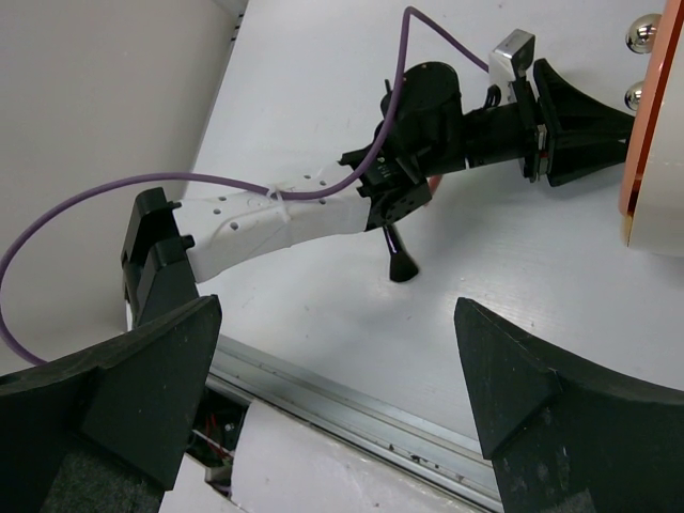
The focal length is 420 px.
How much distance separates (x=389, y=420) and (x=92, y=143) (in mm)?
704

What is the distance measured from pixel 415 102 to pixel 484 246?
0.681 ft

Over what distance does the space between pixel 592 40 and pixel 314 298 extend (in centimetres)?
48.0

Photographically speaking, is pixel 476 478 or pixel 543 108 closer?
pixel 543 108

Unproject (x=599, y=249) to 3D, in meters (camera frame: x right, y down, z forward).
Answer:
(0.257, -0.004, 0.433)

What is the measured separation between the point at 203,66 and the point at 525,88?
743 millimetres

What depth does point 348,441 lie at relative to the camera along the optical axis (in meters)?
0.539

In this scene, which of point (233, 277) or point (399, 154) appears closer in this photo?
point (399, 154)

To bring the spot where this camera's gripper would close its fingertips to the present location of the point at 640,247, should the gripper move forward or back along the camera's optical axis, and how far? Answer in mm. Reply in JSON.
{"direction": "forward", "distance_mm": 133}

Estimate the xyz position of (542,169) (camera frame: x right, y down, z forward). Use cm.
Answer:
(19.0, -8.4, 41.4)

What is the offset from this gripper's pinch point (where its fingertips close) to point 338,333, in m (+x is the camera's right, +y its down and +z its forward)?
(-0.012, 0.092, 0.431)

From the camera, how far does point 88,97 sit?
74.2cm

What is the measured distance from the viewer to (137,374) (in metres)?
0.093

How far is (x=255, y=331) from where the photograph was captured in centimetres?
66.4

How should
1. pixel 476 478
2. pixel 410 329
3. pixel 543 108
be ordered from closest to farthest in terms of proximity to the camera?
pixel 543 108
pixel 476 478
pixel 410 329

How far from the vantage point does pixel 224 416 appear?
0.638 meters

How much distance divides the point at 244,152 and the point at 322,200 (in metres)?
0.450

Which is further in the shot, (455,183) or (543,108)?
(455,183)

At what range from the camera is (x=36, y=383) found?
72 mm

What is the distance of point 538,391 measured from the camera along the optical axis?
0.082 metres

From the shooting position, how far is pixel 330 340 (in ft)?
1.917

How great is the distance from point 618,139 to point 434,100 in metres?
0.176

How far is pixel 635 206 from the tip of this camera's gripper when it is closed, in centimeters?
21.1

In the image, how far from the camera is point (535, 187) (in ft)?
1.582

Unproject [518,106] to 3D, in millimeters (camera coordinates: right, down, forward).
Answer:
(163, -144, 407)

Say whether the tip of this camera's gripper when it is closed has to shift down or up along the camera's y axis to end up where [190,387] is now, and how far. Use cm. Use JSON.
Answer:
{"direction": "down", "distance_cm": 2.0}

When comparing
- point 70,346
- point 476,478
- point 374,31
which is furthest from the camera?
point 70,346
